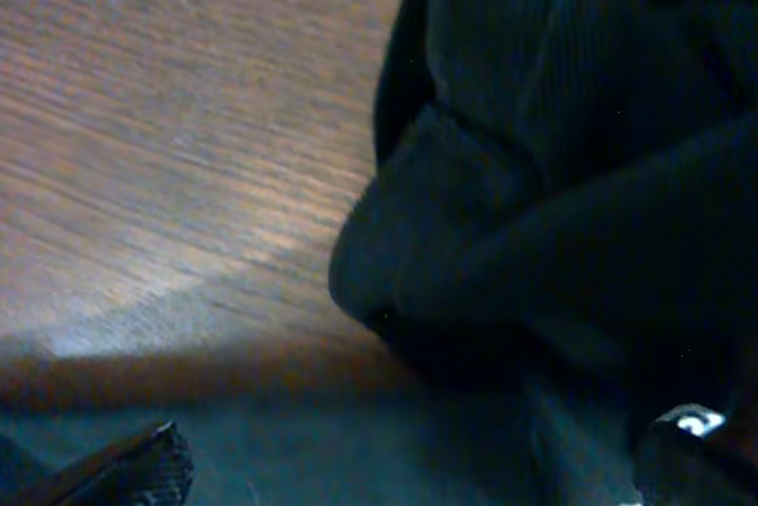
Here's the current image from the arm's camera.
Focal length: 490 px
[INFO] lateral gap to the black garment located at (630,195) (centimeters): right 2.8
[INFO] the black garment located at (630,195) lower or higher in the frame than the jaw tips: higher
